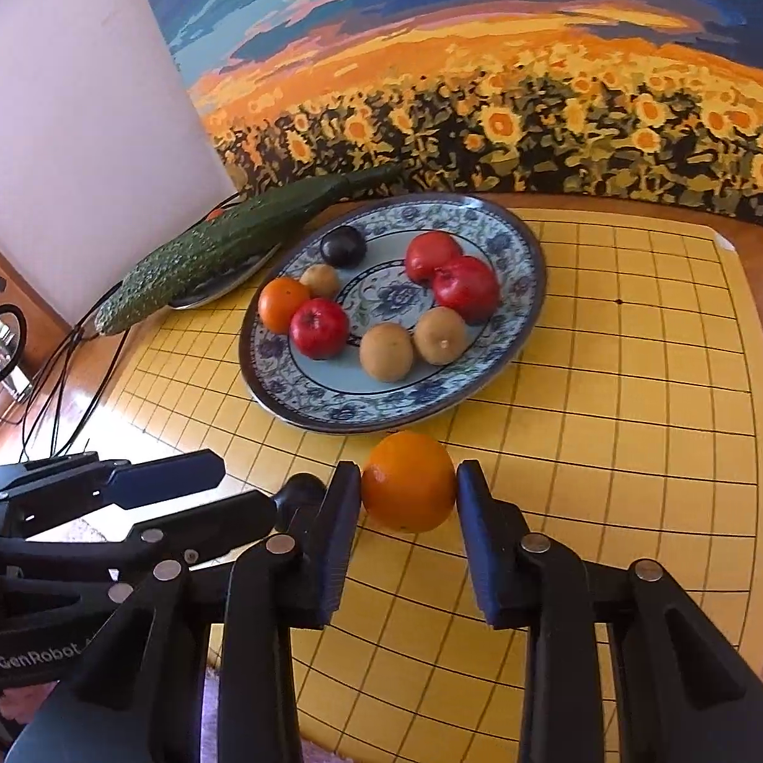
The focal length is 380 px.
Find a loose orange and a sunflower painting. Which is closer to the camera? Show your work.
Loose orange: at (408, 481), depth ≈ 11.2 cm
Sunflower painting: at (502, 82), depth ≈ 18.7 cm
Comparison: 11.2 < 18.7
Closer to the camera: loose orange
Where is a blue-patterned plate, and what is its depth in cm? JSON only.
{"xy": [489, 352], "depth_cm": 16.5}
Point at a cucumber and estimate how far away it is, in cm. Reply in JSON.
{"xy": [235, 248], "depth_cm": 24.4}
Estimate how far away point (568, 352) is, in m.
0.17
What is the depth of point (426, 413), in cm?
14.7
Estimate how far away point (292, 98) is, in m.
0.24
